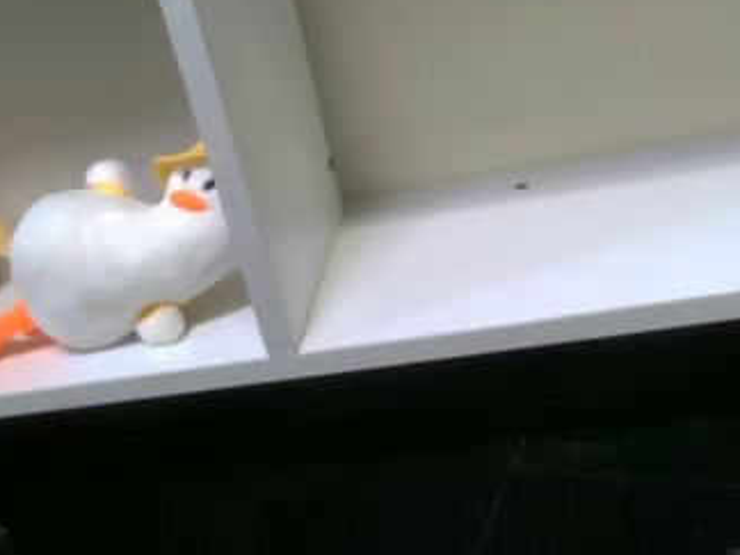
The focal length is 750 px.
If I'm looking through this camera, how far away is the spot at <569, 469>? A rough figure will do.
Depth: 34 cm.
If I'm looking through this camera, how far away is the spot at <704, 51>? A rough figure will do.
Depth: 44 cm.
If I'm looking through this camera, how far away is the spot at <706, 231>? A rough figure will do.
Depth: 34 cm.
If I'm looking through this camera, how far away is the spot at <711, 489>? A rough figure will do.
Depth: 31 cm.
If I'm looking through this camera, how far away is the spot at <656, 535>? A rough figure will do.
Depth: 30 cm.
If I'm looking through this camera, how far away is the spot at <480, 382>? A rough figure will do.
Depth: 42 cm.
